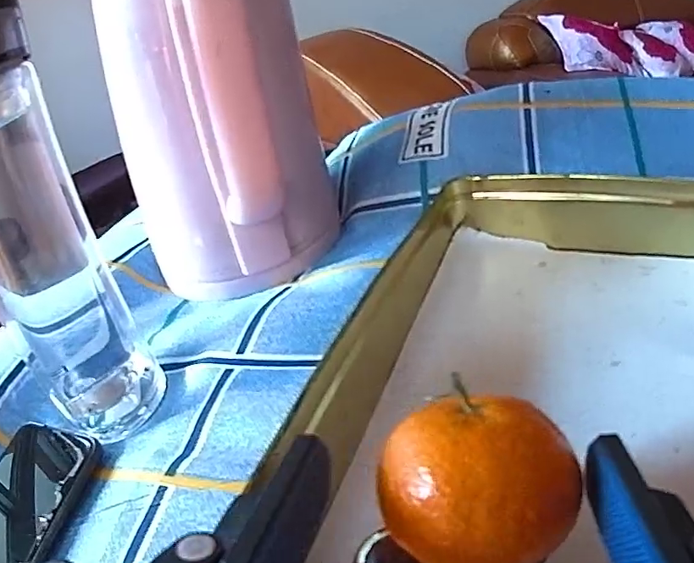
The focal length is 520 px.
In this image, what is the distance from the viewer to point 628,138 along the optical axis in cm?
32.3

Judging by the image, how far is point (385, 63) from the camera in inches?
47.78

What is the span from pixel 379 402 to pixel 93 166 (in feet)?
7.004

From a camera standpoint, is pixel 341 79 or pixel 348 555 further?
pixel 341 79

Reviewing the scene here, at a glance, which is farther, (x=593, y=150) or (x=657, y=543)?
(x=593, y=150)

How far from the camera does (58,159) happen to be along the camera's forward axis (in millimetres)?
215

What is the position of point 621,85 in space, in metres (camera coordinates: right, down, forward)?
(0.210, -0.162, 0.349)

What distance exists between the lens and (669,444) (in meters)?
0.151

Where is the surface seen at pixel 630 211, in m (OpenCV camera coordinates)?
(0.147, -0.039, 0.242)

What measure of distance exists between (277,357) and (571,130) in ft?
0.848

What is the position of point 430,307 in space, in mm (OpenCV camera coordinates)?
(40, 13, 246)

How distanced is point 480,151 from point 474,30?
2.489m

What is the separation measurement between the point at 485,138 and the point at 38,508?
36.1 cm

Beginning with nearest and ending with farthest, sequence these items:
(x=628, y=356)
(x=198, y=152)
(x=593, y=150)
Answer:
(x=628, y=356), (x=198, y=152), (x=593, y=150)

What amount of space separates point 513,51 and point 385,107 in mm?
1468

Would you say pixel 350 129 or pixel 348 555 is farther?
pixel 350 129

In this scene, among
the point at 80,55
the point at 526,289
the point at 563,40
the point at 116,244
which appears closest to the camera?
the point at 526,289

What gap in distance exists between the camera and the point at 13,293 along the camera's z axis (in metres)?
0.202

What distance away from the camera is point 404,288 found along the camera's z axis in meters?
0.229

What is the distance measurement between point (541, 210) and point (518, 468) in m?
0.200

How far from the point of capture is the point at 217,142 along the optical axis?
0.239m

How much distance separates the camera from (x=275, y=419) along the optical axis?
221 millimetres

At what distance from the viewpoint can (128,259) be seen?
1.231 feet
